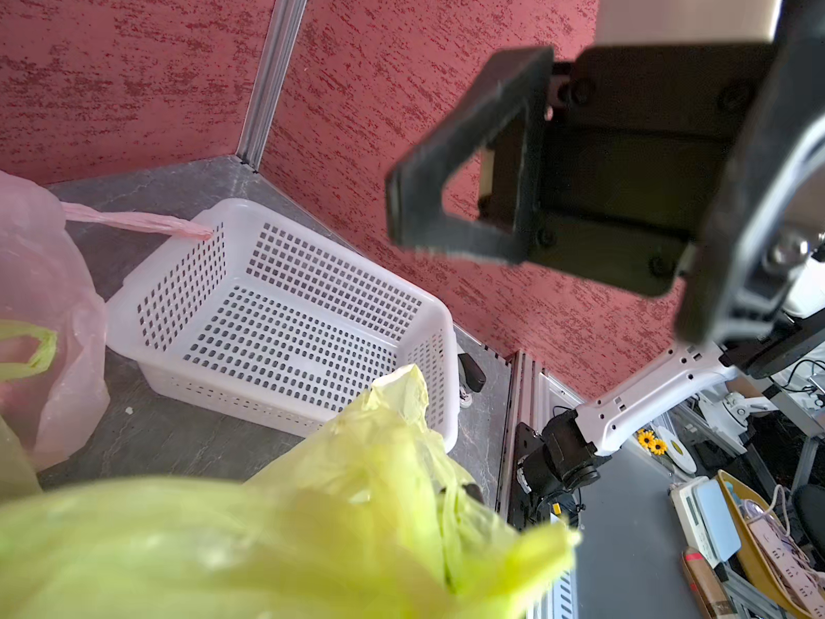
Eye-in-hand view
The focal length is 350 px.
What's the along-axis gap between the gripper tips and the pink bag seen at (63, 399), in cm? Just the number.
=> 12.7
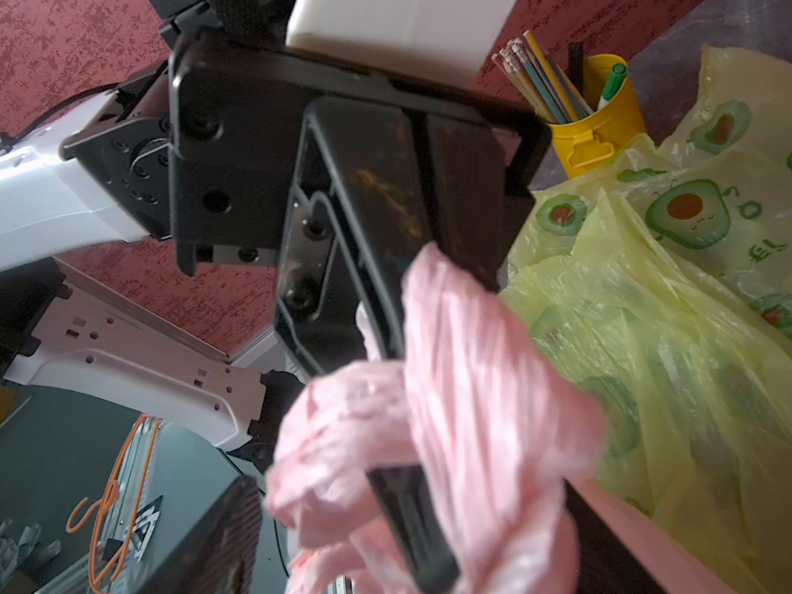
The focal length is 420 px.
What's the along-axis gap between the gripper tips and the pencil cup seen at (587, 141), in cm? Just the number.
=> 36.8
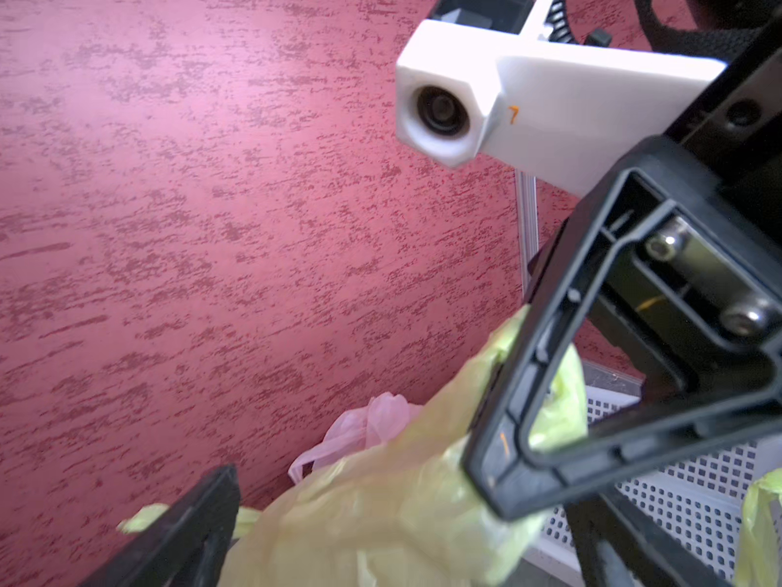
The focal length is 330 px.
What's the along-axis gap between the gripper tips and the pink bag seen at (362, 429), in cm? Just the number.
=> 27.2
